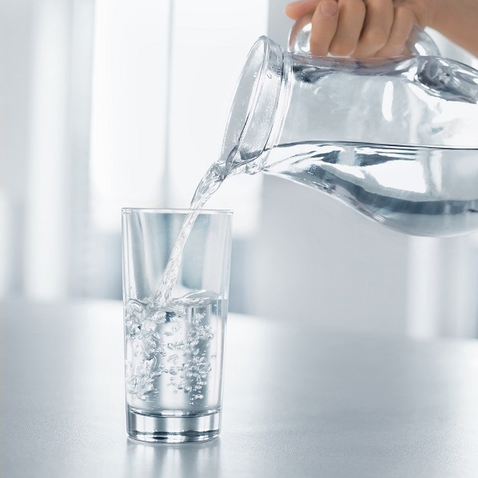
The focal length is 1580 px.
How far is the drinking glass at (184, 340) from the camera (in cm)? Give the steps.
Opposite edges: (176, 209), (176, 443)
Actual size ~ 14.5 cm
Size in the image = 443 - 209 = 234 px
Distance = focal length * actual size / size in the image = 1580 * 14.5 / 234 = 97.9 cm
